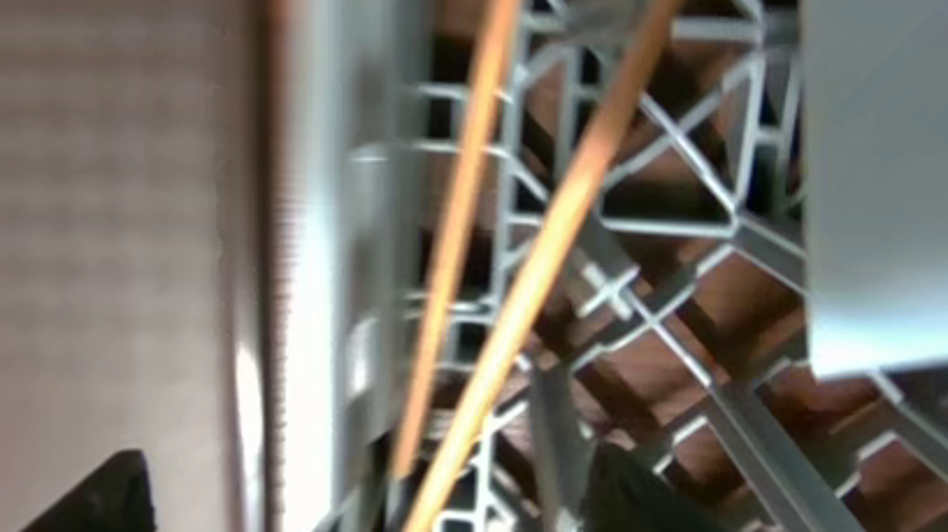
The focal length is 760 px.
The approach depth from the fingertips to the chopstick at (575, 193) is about 73 millimeters.
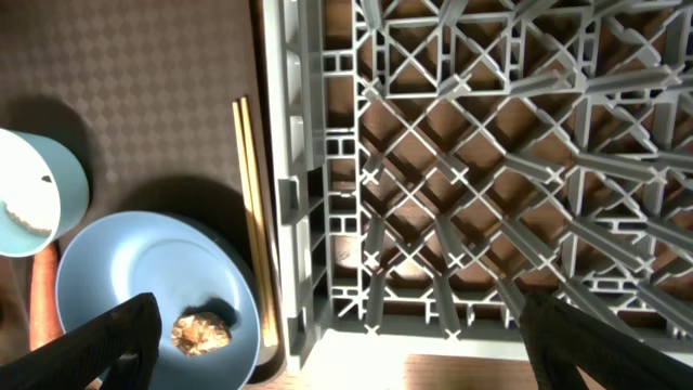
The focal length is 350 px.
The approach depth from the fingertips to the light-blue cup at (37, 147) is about 221 millimeters.
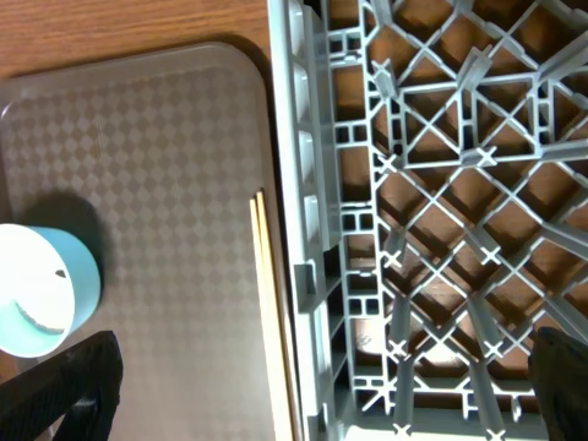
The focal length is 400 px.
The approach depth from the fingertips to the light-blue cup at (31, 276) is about 252 millimeters.
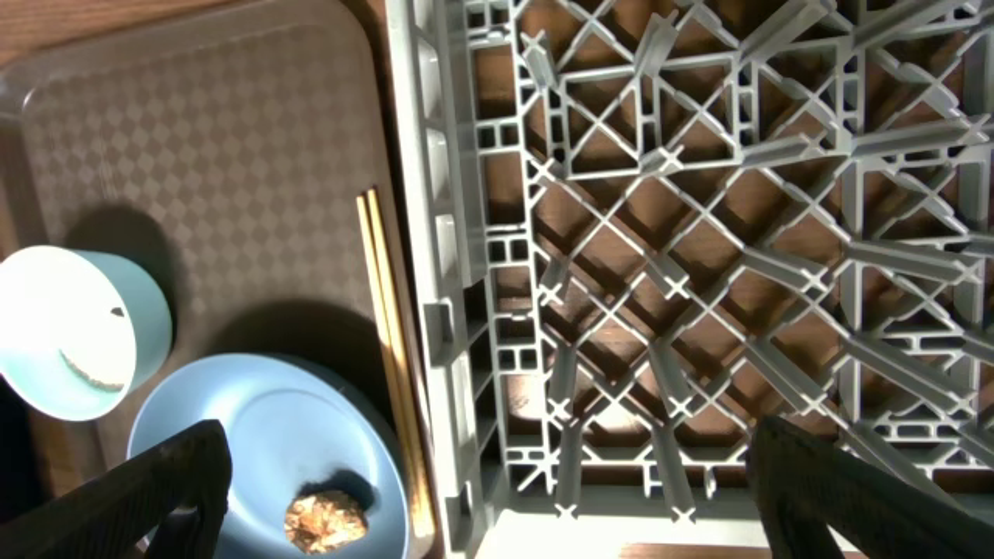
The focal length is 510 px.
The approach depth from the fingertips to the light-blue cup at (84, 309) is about 251 millimeters.
